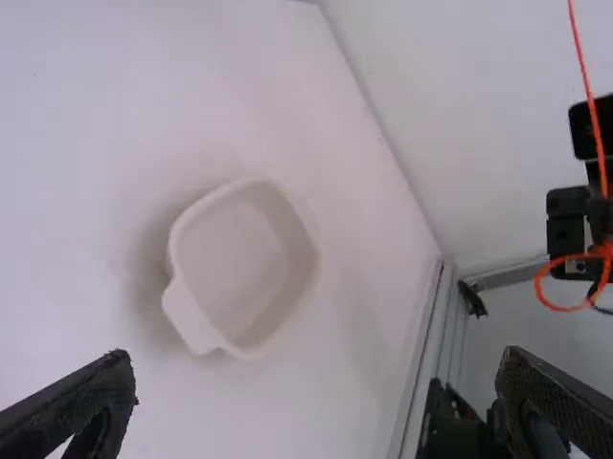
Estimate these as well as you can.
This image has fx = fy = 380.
the white bowl @ (x=239, y=263) distance from fingertips = 304 millimeters
